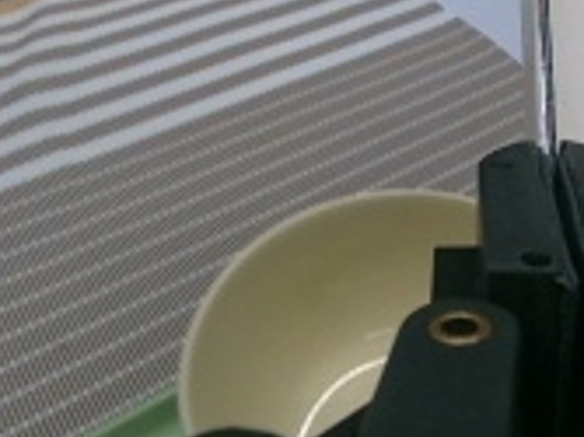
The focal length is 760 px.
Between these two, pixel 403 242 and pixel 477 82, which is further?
pixel 477 82

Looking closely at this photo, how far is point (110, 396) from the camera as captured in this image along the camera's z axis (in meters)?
0.281

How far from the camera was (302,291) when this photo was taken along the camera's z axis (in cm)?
24.8

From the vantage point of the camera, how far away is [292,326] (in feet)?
0.816

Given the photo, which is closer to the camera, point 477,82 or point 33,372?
point 33,372

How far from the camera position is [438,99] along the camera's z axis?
383 mm

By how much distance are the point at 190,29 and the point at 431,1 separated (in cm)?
14.2

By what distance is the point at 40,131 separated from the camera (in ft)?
1.248

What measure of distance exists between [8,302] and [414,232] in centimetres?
15.8

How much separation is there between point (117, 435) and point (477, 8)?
0.312 m

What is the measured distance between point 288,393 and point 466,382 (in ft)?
0.630

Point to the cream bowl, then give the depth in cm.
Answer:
(323,305), 25.4 cm

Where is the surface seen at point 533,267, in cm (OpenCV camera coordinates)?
(2.5, 0.5, 7.5)

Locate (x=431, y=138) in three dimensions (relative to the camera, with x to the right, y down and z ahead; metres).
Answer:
(0.068, -0.039, 0.363)

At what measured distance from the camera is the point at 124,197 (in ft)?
1.137

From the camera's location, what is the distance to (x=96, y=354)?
29.3 cm

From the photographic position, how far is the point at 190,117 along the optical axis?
1.259 feet

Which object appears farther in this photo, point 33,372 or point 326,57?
point 326,57
